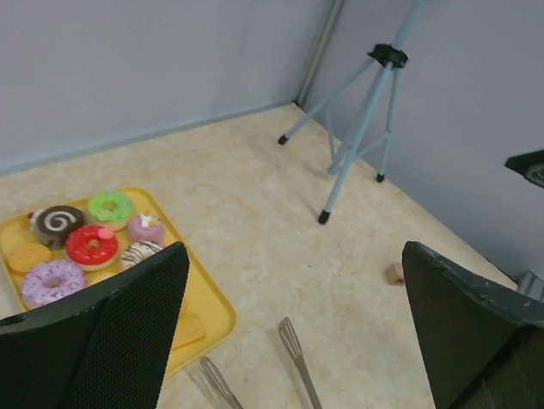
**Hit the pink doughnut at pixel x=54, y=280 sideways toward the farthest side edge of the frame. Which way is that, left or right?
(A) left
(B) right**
(B)

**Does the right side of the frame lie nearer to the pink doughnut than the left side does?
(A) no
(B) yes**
(A)

